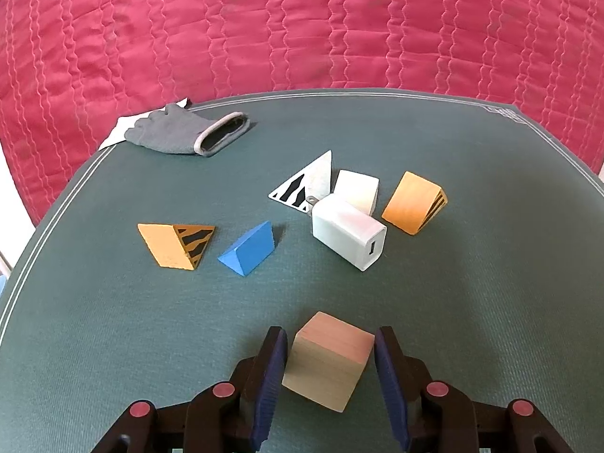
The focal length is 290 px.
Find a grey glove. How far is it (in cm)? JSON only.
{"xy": [174, 129], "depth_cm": 29.8}
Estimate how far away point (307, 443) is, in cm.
11.3
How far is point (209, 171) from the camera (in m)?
0.259
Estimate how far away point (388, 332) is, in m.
0.112
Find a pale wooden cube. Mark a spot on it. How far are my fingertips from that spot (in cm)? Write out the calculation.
Where the fingertips would meet: at (332, 334), depth ≈ 13.1 cm
Pale wooden cube: at (330, 353), depth ≈ 10.7 cm
Forward = object depth − fingertip depth = 10.7 − 13.1 = -2.4 cm
Right of the fingertips ≈ -0.1 cm
Down from the fingertips ≈ 0.2 cm
Total distance = √(forward² + right² + down²) = √((-2.4)² + (-0.1)² + 0.2²) = 2.4 cm
